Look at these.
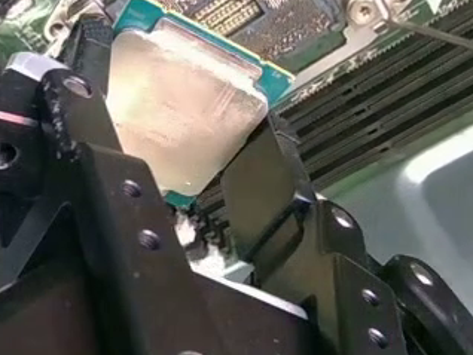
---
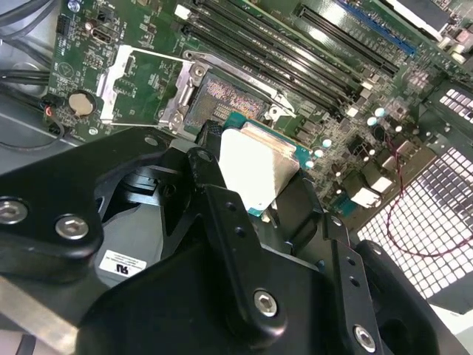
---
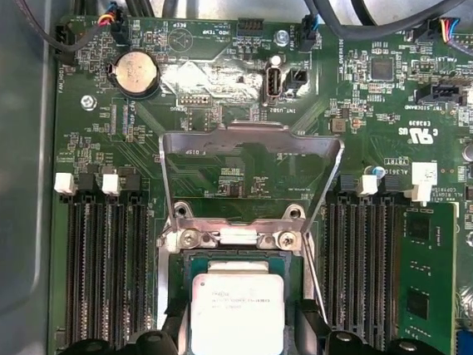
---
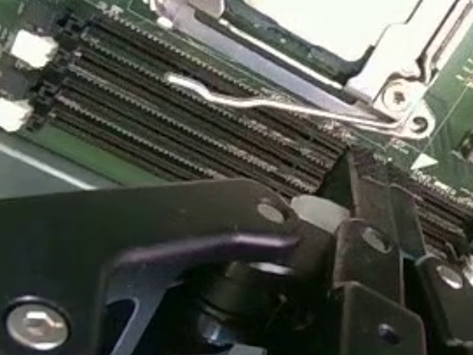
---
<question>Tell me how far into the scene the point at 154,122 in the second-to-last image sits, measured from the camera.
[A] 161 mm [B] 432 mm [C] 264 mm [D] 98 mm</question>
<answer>A</answer>
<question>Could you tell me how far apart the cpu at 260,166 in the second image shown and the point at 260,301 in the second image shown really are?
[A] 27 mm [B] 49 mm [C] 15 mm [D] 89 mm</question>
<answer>D</answer>
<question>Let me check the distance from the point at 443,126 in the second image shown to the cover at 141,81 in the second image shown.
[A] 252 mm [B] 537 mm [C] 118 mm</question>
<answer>A</answer>
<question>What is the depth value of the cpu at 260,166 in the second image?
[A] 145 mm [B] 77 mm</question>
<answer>A</answer>
